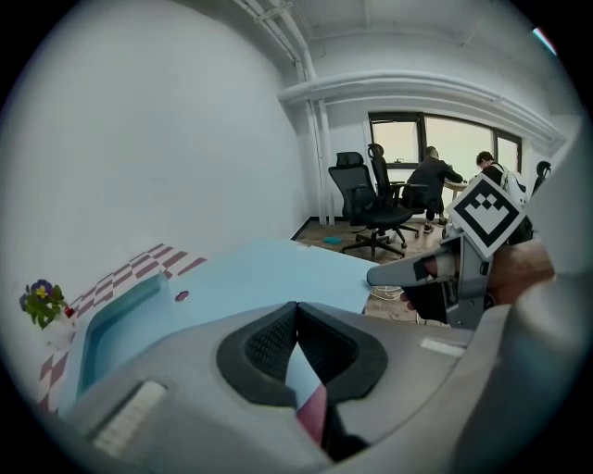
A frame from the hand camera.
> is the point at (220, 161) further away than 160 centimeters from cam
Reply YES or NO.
NO
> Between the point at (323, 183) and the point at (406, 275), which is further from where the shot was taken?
The point at (323, 183)
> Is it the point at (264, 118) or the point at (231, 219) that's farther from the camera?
The point at (264, 118)
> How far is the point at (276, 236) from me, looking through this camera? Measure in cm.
153.8 centimeters
